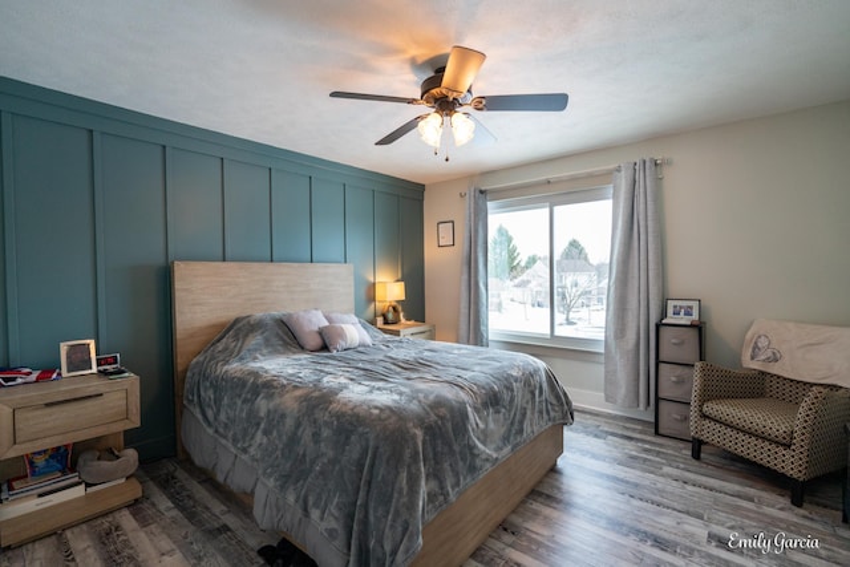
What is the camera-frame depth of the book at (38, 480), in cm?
219.2
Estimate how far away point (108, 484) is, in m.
2.312
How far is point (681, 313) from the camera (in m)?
3.318
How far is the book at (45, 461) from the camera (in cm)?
231.2
